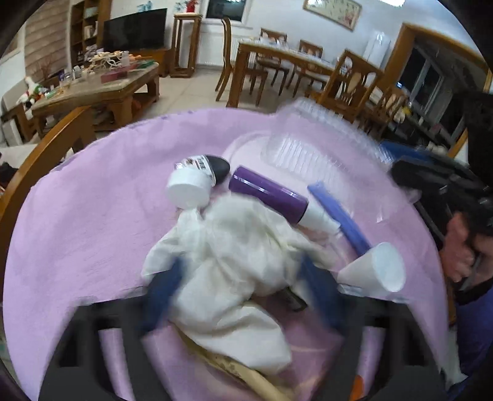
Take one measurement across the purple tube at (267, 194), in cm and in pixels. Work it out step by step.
Physical size ≈ 6.7 cm
Endpoints: (231, 175), (304, 213)
Size in the image = √((304 - 231)² + (213 - 175)²) = 82 px
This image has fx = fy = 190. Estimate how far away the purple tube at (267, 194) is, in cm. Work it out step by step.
Distance = focal length · physical size / size in the image = 190 · 6.7 / 82 = 15.5 cm
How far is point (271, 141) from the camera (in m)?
0.230
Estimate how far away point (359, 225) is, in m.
0.184
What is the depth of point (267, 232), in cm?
11.1
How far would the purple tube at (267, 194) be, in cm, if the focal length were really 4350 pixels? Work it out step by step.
Distance = focal length · physical size / size in the image = 4350 · 6.7 / 82 = 355.4 cm
